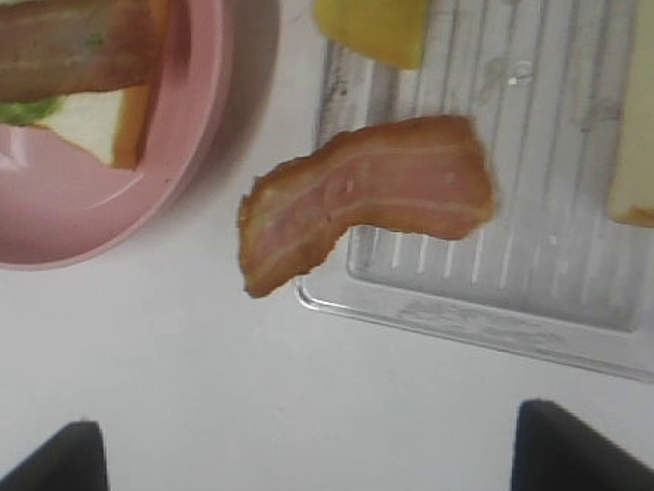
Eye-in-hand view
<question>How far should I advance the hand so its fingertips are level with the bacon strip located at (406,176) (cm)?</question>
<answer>17.9 cm</answer>
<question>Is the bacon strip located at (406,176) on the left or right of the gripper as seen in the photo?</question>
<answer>right</answer>
